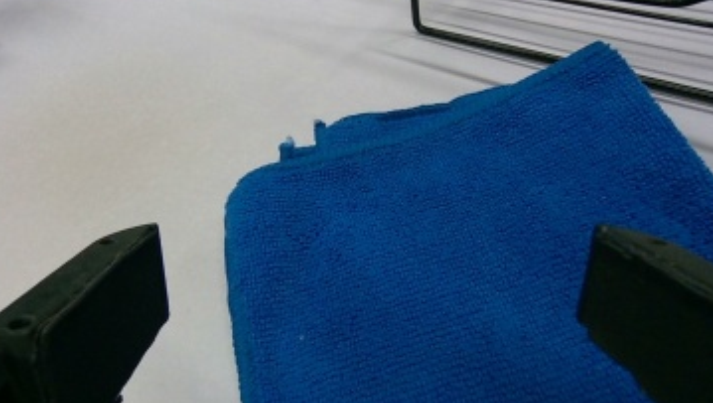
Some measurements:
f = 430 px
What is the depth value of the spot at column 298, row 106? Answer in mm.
It's roughly 232 mm from the lens.
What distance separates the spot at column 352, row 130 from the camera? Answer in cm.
That's 19 cm.
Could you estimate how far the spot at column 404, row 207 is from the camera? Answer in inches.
6 in from the camera.
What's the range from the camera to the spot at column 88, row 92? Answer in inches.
That's 11 in.
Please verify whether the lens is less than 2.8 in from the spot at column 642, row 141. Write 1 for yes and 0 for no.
0
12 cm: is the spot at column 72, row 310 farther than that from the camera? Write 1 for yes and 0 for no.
0
